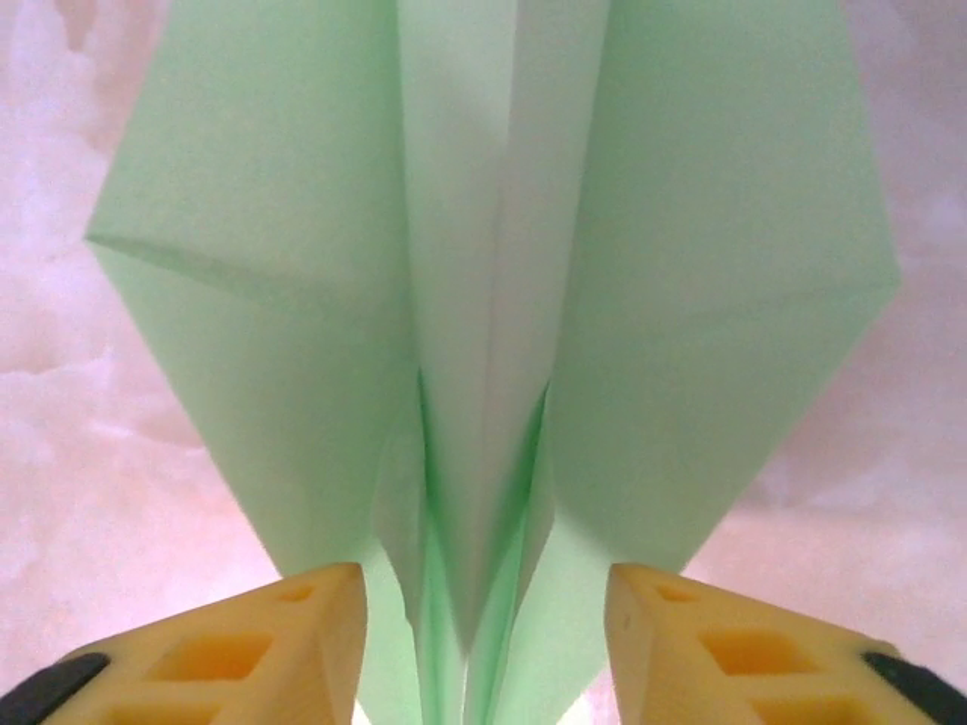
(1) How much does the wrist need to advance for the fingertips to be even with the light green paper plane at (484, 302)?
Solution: 0.026 meters.
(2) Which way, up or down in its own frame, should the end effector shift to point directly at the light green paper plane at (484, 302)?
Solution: Up.
